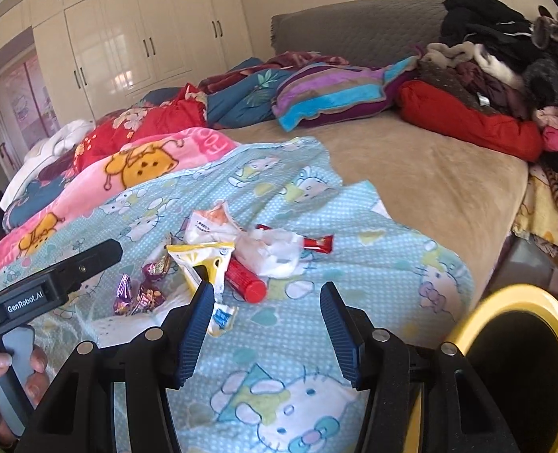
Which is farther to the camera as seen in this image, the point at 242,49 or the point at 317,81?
the point at 242,49

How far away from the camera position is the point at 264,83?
81.3 cm

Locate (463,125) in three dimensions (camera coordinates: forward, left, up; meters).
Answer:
(0.499, -0.528, 0.282)

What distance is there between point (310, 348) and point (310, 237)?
0.146 metres

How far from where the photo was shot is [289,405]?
0.560ft

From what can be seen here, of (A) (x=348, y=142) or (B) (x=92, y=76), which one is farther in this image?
(B) (x=92, y=76)

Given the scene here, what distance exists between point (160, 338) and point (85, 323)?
307 mm

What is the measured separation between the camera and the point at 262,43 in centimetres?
224.3

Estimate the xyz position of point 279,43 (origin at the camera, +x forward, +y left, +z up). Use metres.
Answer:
(1.745, -0.024, 1.643)

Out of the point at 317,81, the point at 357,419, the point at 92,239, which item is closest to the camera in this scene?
the point at 357,419

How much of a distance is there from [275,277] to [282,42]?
221.5cm

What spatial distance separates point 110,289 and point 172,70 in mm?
2690

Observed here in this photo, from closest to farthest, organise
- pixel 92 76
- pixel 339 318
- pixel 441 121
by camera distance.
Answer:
1. pixel 339 318
2. pixel 441 121
3. pixel 92 76

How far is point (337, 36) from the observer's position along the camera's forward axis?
4.181 feet

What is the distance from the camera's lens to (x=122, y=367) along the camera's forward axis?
58 mm

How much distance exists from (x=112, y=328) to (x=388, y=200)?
1.371 ft

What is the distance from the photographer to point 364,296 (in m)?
0.241

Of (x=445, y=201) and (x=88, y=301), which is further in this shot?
(x=445, y=201)

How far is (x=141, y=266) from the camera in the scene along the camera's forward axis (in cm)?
30.5

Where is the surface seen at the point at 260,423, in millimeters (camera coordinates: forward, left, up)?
(160, 13, -170)

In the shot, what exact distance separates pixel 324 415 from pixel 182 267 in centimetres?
21.6

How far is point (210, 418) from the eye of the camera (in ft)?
0.527

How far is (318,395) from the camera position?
6.91 inches
